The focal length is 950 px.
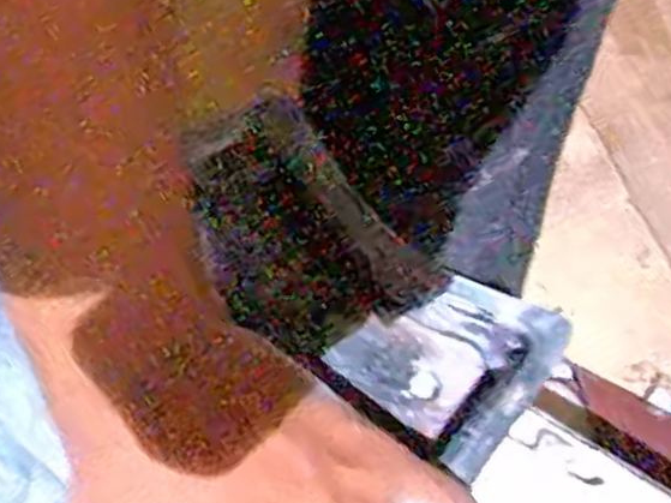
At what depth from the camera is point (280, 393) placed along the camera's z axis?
295mm

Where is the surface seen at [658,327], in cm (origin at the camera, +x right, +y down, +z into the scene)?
(27.5, 6.4, 79.9)

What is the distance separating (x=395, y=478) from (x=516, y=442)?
0.274 ft

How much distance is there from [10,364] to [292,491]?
11.2 centimetres

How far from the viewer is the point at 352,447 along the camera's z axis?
11.53 inches

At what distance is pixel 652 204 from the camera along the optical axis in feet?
2.746

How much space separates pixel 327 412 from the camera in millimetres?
298

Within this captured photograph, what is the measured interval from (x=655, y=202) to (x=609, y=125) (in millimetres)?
82

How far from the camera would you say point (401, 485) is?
29.3 centimetres

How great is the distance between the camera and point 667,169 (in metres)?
0.850

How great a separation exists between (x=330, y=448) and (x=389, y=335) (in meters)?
0.085

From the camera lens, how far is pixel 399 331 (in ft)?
1.204

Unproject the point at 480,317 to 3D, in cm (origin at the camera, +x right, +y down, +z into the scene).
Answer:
(5.2, 2.3, 33.6)

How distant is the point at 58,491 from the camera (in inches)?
12.22

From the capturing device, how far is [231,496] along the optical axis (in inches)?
10.84

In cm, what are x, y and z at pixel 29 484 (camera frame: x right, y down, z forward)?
(-9.8, 7.5, 31.0)
